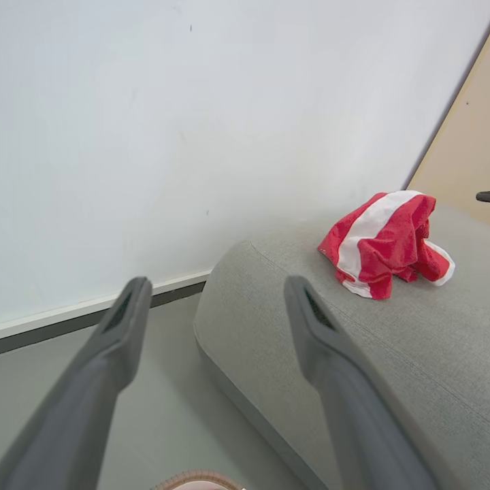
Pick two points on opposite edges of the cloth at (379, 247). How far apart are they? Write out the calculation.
Physical span ≈ 13.6 cm
Endpoints: (332, 262), (428, 233)
Span in pixels = √((428 - 332)² + (262 - 233)²) = 100 px
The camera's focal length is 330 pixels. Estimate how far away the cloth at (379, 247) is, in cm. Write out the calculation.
Depth = focal length × physical span / span in pixels = 330 × 13.6 / 100 = 44.9 cm
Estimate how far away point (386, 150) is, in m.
1.237
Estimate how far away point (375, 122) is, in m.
1.063
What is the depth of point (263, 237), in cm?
56.6
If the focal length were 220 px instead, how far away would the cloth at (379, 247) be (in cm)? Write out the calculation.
Depth = focal length × physical span / span in pixels = 220 × 13.6 / 100 = 29.9 cm
